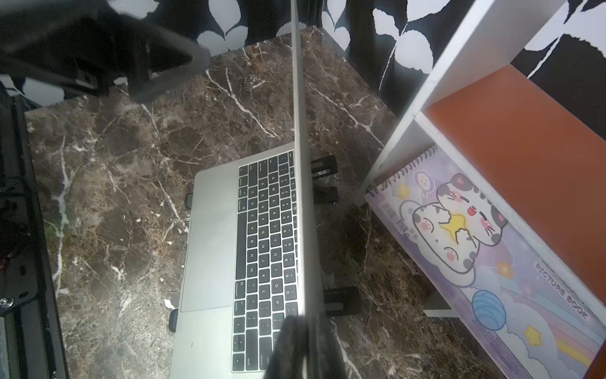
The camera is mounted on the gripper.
Compare the depth of pixel (206, 88) and pixel (485, 80); which is closer to the camera? Answer: Pixel (485, 80).
Judging by depth only, is pixel (251, 272) nearer to the viewer than pixel (524, 35)? Reply YES or NO. Answer: NO.
Which of the two, pixel (112, 58) or pixel (183, 362), is further from the camera? Answer: Pixel (183, 362).
How much distance lies between pixel (251, 272) and pixel (373, 149), point to point? Answer: 350 mm.
How far would I have to move to get from pixel (524, 35) to pixel (112, 58) in a straight line? Answer: 362 mm.
